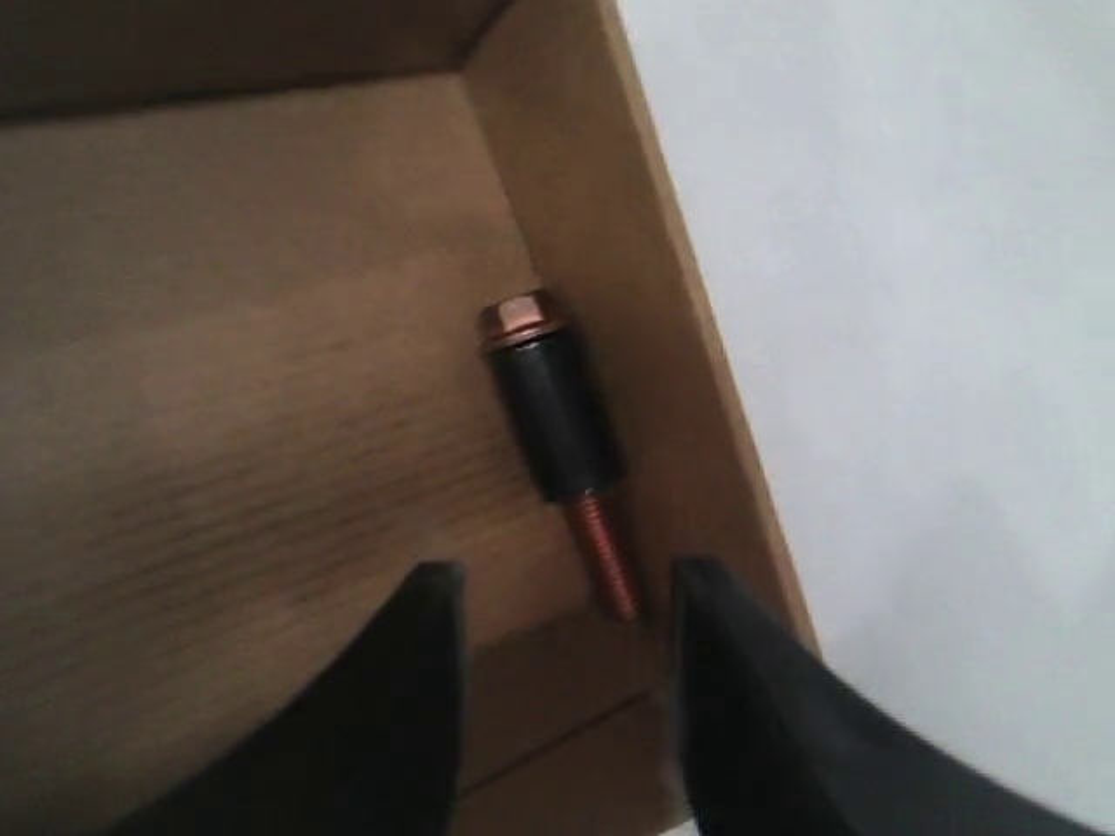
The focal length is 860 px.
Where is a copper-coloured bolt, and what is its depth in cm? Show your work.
Pixel: (532, 347)
Opposite edges: (512, 299), (637, 617)
Size in pixels = √((637 − 512)² + (617 − 299)²) = 342 px
Real size ≈ 7.1 cm
Depth = focal length × real size / size in pixels = 860 × 7.1 / 342 = 17.9 cm
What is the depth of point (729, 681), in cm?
8.8
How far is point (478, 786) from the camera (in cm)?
16.9
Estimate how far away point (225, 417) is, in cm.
15.5
